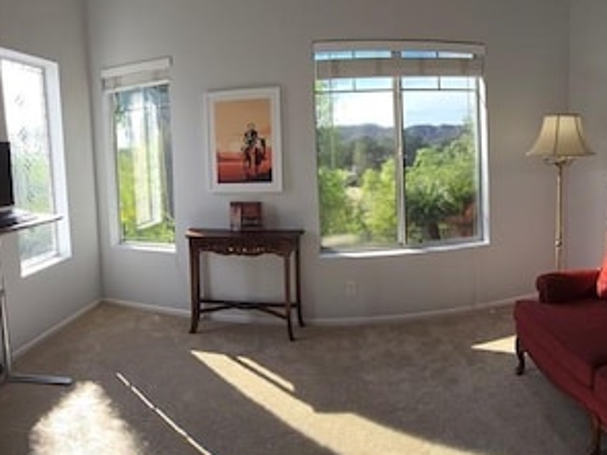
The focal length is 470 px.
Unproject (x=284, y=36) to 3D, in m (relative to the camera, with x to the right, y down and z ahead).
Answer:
(-0.13, -1.40, 3.38)

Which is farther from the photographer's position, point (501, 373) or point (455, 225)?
point (455, 225)

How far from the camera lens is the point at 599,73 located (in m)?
3.31

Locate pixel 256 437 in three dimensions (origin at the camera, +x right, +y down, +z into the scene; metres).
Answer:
(-0.22, 0.98, 2.25)

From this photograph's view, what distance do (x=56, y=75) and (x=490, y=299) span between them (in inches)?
149

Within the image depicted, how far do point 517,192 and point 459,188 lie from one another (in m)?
0.45

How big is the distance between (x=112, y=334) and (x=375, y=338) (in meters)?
1.90

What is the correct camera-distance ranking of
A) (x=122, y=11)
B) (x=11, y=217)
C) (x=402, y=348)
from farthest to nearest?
(x=122, y=11) → (x=402, y=348) → (x=11, y=217)

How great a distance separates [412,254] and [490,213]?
72cm

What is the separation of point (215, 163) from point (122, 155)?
0.96 meters

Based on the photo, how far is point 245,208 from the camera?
3533 millimetres

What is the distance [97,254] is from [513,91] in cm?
367

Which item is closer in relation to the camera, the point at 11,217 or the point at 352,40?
the point at 11,217

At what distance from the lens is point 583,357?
2.08 m

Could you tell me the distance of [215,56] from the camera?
11.5 feet

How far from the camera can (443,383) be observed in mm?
2667

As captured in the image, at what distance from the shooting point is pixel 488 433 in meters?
2.21

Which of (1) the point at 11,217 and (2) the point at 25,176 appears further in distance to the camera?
(2) the point at 25,176

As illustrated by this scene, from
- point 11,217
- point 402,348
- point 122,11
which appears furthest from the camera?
point 122,11

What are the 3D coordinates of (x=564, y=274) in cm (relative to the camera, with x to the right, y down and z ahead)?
(151, 27, 273)

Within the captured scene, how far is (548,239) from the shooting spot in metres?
3.82

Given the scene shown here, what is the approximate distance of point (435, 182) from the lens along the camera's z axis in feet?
12.1

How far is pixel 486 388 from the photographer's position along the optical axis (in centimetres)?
261
